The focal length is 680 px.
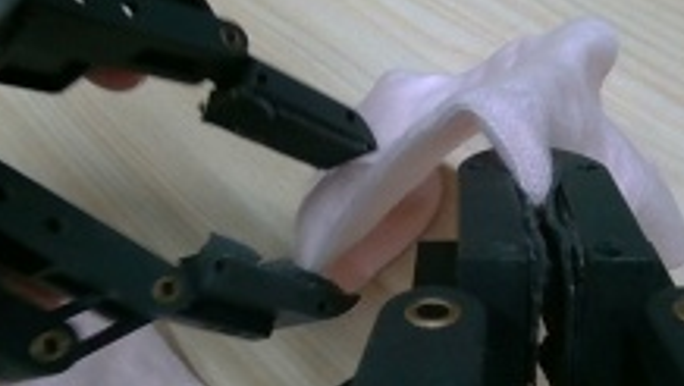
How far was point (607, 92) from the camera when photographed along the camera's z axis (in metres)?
0.227

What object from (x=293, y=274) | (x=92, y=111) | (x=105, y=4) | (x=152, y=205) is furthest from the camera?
(x=92, y=111)

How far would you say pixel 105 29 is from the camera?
14.8 centimetres

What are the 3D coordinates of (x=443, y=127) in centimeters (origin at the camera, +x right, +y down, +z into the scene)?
(2.3, -1.5, 14.9)

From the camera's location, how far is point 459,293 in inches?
3.00

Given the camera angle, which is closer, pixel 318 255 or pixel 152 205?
pixel 318 255

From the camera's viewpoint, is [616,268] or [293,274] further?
[293,274]

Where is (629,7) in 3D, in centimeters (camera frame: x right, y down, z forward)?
(10.9, -7.1, 24.3)

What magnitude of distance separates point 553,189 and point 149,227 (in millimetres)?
162

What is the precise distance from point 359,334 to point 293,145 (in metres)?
0.059

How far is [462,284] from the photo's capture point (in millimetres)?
81

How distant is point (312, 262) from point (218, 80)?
5.2cm

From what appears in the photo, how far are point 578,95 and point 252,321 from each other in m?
0.096

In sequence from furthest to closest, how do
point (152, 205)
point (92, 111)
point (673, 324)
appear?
point (92, 111) > point (152, 205) > point (673, 324)

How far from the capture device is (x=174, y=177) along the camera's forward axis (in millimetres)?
242

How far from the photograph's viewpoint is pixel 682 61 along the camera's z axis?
0.747ft

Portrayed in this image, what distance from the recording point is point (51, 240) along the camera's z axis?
5.58 inches

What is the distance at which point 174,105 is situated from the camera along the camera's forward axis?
258 millimetres

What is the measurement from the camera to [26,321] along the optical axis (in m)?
0.140

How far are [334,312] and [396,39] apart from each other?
0.119 meters

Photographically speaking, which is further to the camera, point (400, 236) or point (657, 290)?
point (400, 236)

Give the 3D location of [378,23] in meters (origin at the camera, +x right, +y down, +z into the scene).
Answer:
(0.014, -0.065, 0.261)

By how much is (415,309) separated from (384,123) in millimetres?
131
